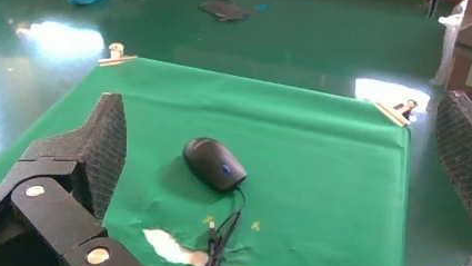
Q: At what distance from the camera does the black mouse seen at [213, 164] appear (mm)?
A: about 677 mm
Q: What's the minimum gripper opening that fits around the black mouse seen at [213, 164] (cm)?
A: about 5.6 cm
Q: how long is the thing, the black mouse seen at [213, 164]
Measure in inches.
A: about 3.7 in
